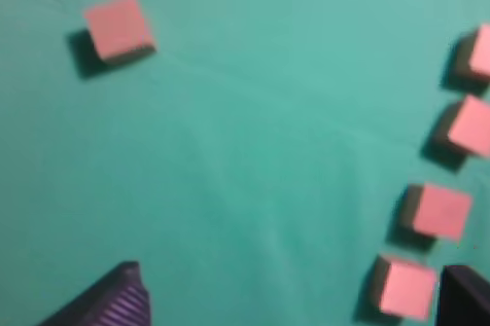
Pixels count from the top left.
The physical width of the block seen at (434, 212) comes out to 0.040 m.
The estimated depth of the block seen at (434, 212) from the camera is 0.309 m.
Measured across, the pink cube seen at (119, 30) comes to 0.031 m.
